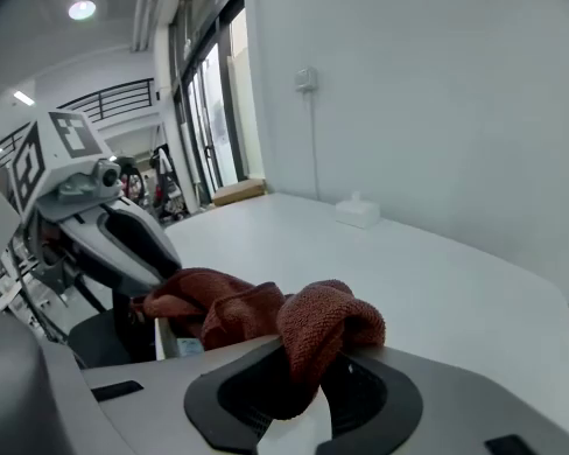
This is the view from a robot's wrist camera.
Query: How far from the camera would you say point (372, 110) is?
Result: Approx. 18.5 in
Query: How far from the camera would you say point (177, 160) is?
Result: Approx. 133.5 in
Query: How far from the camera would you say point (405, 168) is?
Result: Approx. 17.9 in
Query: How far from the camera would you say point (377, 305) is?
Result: Approx. 8.3 in
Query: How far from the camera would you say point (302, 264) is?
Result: Approx. 13.2 in
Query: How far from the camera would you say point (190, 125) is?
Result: Approx. 106.5 in
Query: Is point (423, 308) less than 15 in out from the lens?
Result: Yes
